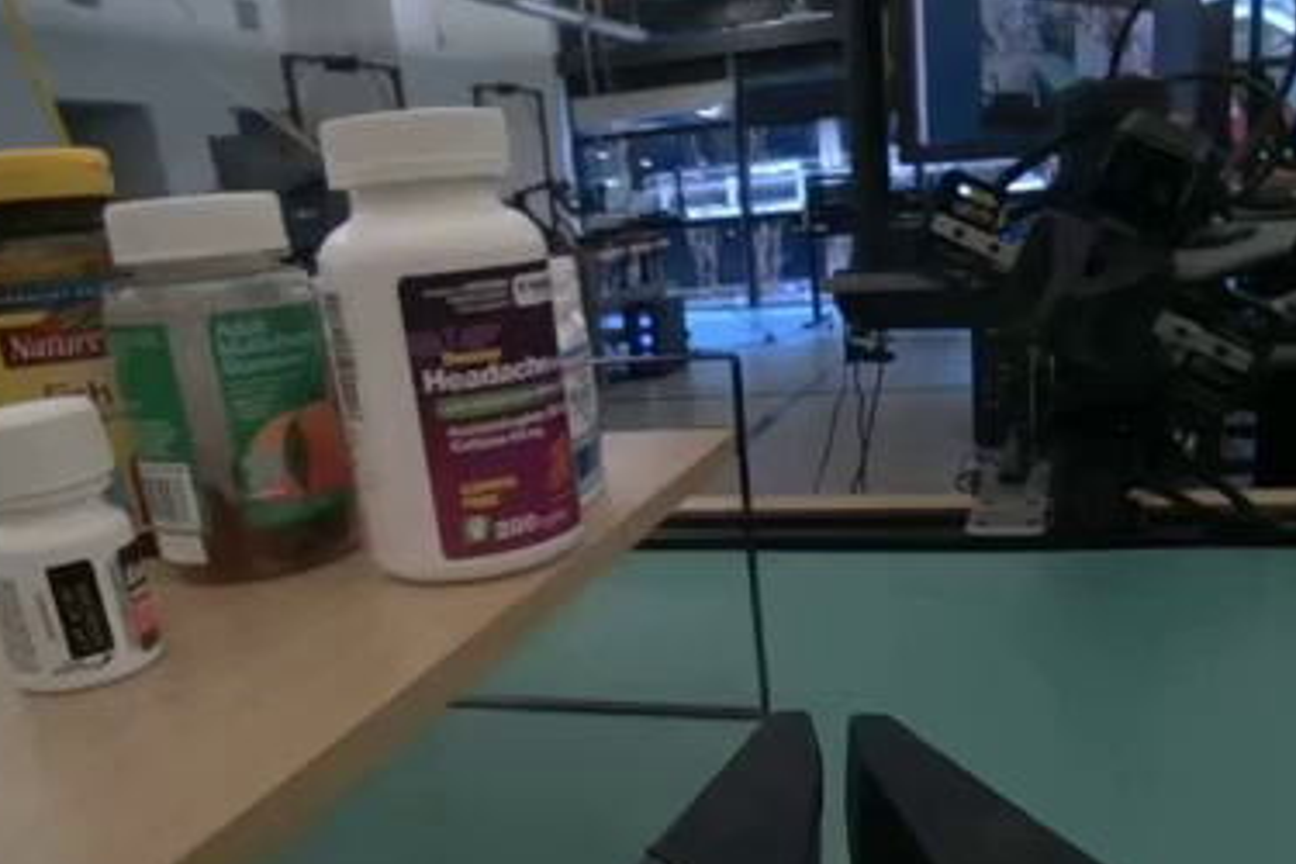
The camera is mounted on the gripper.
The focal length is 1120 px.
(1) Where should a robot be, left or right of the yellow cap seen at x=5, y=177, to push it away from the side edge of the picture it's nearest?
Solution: left
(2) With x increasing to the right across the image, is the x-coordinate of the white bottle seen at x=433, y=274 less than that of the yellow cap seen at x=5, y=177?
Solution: no
